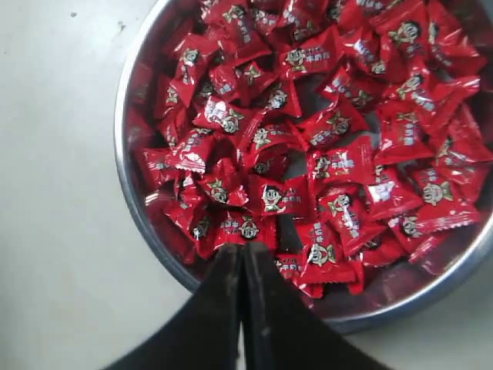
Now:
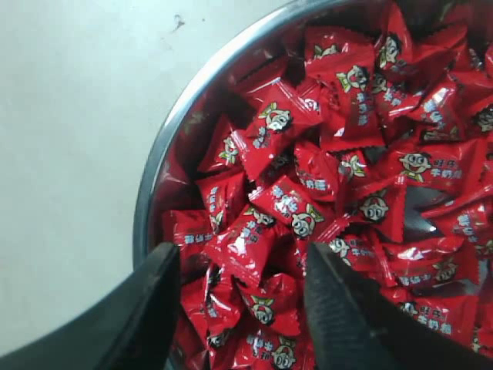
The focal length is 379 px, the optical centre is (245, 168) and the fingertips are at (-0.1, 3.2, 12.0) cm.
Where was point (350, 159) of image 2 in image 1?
[249, 68]
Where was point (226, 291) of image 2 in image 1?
[192, 191]
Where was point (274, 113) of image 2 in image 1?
[188, 53]
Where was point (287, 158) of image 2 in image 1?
[210, 86]
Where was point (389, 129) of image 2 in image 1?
[270, 40]
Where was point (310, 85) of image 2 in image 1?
[210, 30]
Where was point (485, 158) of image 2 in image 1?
[340, 36]
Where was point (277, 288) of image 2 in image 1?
[221, 170]
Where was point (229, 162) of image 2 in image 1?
[173, 102]
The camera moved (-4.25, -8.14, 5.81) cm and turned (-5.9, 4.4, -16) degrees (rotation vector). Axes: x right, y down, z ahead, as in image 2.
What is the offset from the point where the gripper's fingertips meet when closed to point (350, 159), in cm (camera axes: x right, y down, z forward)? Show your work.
In image 1: (249, 68)
Lens distortion: small
With the camera's turn undone = (249, 68) rotated by (5.9, -4.4, 16) degrees = (254, 27)
Disparity in y = 27 - 159 = -132 px
Pixels from centre = 27 - 168 = -141 px
Depth = (focal length * move down - pixels from centre * move ahead) / disparity = (379 * (-8.14) - (-141) * 5.81) / (-132) = (-3085.06 - (-819.21)) / (-132) = -2265.85 / (-132) = 17.2 cm
Right of the camera = (x - centre x) * depth / focal length = (350 - 245) * 17.2 / 379 = 4.8 cm
Down from the camera = (y - centre y) * depth / focal length = (159 - 168) * 17.2 / 379 = -0.4 cm
From the fingertips = (right, down, depth) - fingertips = (4.8, -0.4, 17.2) - (-0.1, 3.2, 12.0) = (4.9, -3.6, 5.2) cm
If I closed now, would that point be between the fingertips? no
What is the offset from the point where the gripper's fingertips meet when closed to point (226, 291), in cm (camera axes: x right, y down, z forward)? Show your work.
In image 1: (192, 191)
Lens distortion: small
With the camera's turn undone = (192, 191) rotated by (5.9, -4.4, 16) degrees = (163, 133)
Disparity in y = 133 - 291 = -158 px
Pixels from centre = 133 - 168 = -35 px
Depth = (focal length * move down - pixels from centre * move ahead) / disparity = (379 * (-8.14) - (-35) * 5.81) / (-158) = (-3085.06 - (-203.35)) / (-158) = -2881.71 / (-158) = 18.2 cm
Right of the camera = (x - centre x) * depth / focal length = (226 - 245) * 18.2 / 379 = -0.9 cm
Down from the camera = (y - centre y) * depth / focal length = (291 - 168) * 18.2 / 379 = 5.9 cm
From the fingertips = (right, down, depth) - fingertips = (-0.9, 5.9, 18.2) - (-0.1, 3.2, 12.0) = (-0.8, 2.7, 6.2) cm
If I closed now, would that point be between the fingertips? no
